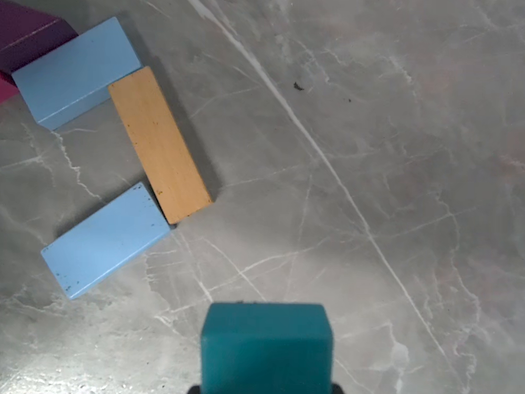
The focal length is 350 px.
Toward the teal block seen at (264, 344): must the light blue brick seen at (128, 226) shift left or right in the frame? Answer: right
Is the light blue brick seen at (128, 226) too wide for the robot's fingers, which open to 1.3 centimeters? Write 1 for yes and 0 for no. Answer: 1
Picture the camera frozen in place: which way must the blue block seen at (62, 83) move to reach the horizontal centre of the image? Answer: right
